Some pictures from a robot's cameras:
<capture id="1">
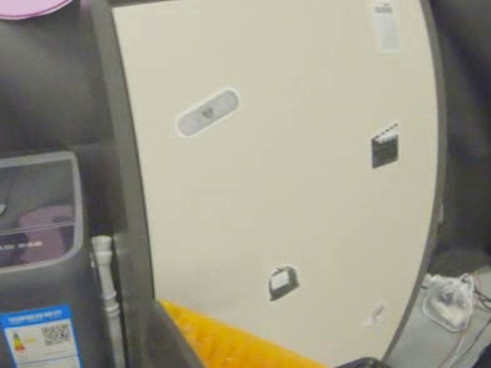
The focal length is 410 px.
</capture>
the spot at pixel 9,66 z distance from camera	50.6 centimetres
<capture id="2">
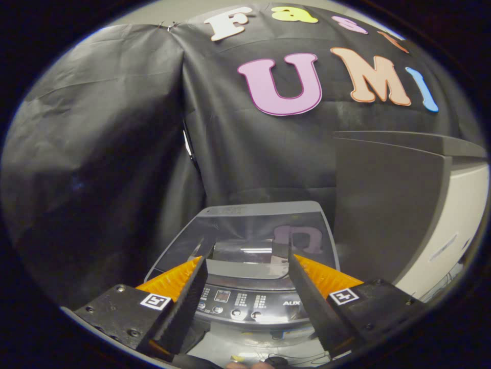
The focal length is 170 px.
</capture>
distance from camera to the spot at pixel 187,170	44.6 centimetres
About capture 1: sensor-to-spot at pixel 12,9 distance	48.6 centimetres
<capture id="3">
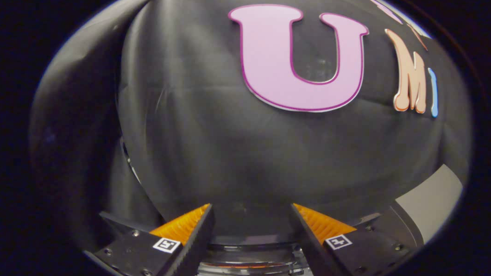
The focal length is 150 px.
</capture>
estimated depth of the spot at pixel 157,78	25.2 centimetres
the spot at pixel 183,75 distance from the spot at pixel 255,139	21.4 centimetres
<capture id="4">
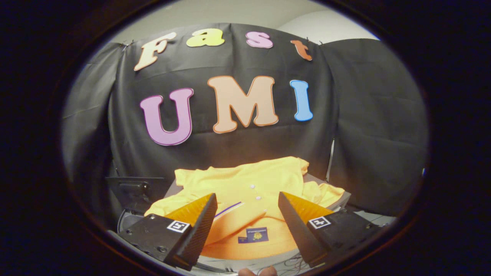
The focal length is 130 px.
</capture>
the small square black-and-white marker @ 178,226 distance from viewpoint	5.8 centimetres
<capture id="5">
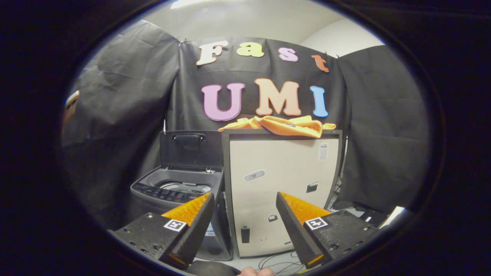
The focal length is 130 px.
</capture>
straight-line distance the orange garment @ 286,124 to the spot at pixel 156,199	43.6 centimetres
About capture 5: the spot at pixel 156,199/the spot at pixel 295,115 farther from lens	the spot at pixel 295,115
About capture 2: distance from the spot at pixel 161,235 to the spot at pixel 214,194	19.8 centimetres
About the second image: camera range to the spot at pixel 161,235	39.7 centimetres
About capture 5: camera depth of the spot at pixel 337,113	82.3 centimetres
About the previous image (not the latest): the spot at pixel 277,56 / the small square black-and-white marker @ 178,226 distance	84.9 centimetres
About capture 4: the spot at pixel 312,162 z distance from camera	76.5 centimetres
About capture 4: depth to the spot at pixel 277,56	55.3 centimetres
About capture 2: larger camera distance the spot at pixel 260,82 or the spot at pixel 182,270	the spot at pixel 260,82
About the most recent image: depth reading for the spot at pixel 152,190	30.9 centimetres
